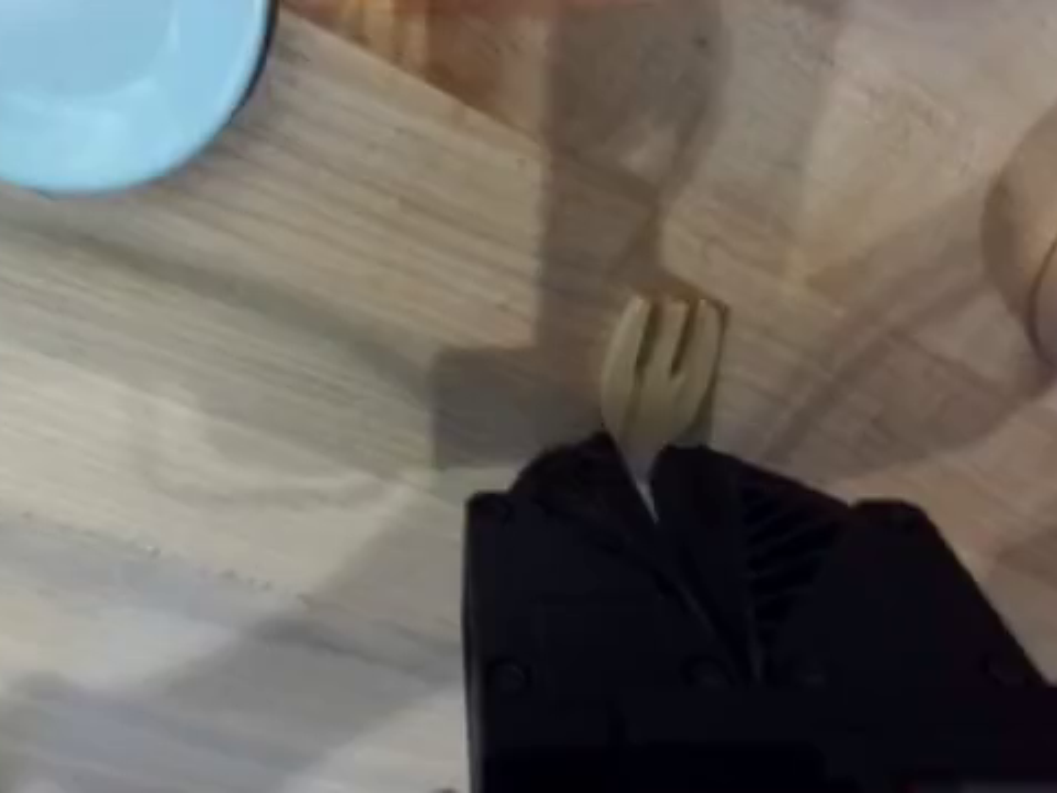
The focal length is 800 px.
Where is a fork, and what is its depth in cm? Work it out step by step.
Position in the image: (659, 379)
Endpoints: (603, 372), (713, 394)
Apparent size = √((713 − 603)² + (394 − 372)²) = 112 px
Real size ≈ 3.0 cm
Distance from the camera = focal length × real size ÷ apparent size = 800 × 3.0 ÷ 112 = 21.4 cm
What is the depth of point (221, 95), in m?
0.149
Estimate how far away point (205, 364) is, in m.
0.188
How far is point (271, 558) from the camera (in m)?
0.218
